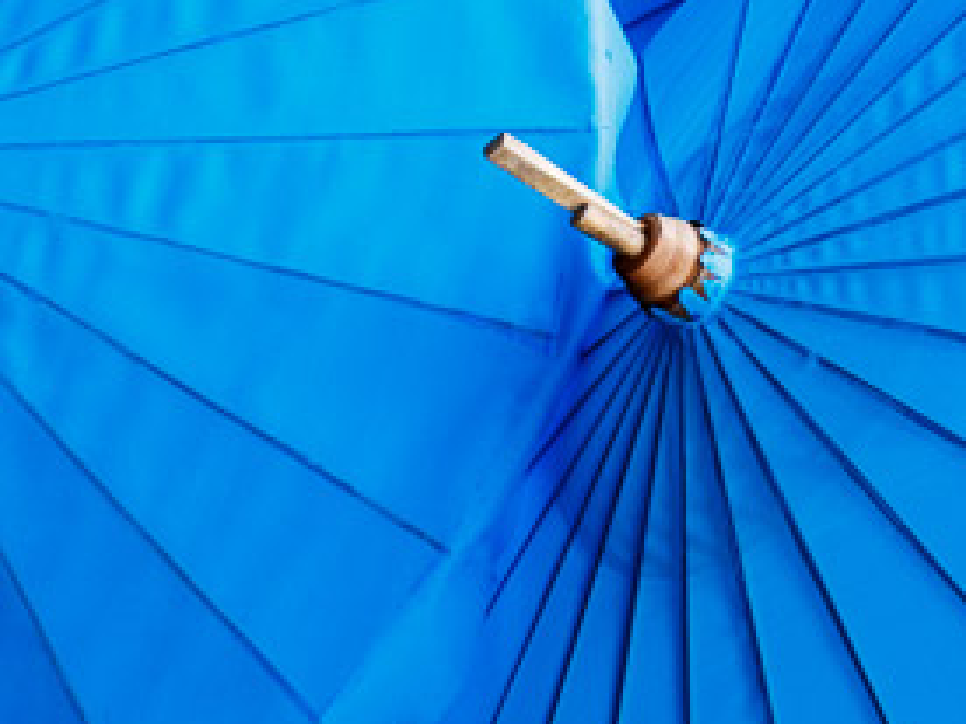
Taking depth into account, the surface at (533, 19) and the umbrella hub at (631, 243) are 2.5 inches apart.
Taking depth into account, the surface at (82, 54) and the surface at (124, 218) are 1.3 inches apart.
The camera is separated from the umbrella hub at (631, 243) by 19.1 inches.
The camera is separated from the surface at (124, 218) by 20.5 inches.
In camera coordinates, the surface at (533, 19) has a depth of 21.1 inches.
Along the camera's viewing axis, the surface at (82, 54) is 21.0 inches out.
